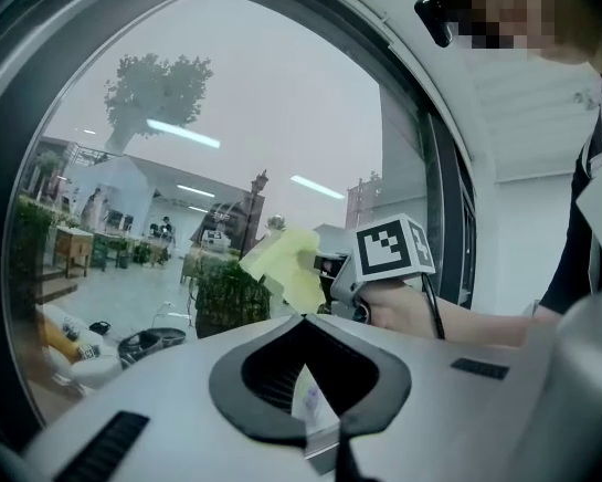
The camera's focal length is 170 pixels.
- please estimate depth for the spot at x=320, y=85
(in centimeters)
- 63.2 cm
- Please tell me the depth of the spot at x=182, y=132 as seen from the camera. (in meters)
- 0.408 m
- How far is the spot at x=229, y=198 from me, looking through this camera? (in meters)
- 0.507 m
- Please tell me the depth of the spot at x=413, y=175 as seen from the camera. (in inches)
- 38.0 in
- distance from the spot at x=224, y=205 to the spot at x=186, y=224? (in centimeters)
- 13.6 cm
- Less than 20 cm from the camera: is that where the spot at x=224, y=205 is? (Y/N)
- N
